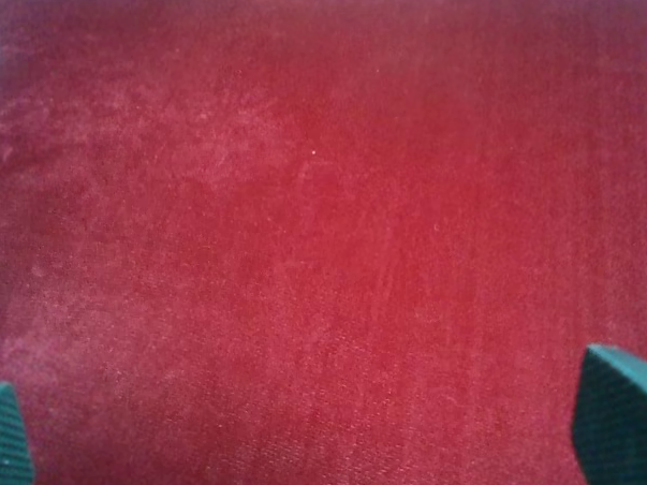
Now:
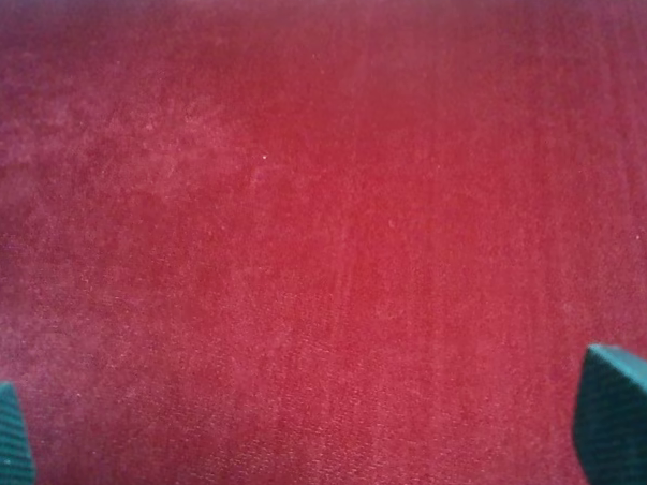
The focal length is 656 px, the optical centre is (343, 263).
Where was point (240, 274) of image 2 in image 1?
[283, 266]
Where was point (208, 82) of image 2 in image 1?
[263, 74]
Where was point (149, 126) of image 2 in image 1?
[203, 114]
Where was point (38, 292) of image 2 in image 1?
[86, 269]
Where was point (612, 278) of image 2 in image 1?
out of view
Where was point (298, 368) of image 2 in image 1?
[334, 364]
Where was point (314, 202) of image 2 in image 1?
[361, 200]
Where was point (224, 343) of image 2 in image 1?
[263, 334]
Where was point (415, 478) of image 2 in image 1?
[444, 484]
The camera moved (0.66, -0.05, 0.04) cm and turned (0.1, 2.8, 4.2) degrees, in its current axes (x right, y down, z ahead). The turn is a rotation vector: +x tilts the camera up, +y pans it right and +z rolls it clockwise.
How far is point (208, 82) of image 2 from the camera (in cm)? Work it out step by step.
In image 1: (263, 74)
Lens distortion: small
Corrected for the turn = (263, 74) rotated by (-0.1, -2.8, -4.2) degrees = (217, 81)
Parallax in x = 217 - 208 = 9 px, too small to triangulate
Estimated depth: about 52.8 cm
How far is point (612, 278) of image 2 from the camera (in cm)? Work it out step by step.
In image 1: out of view, so can't triangulate
Estimated depth: about 41.9 cm
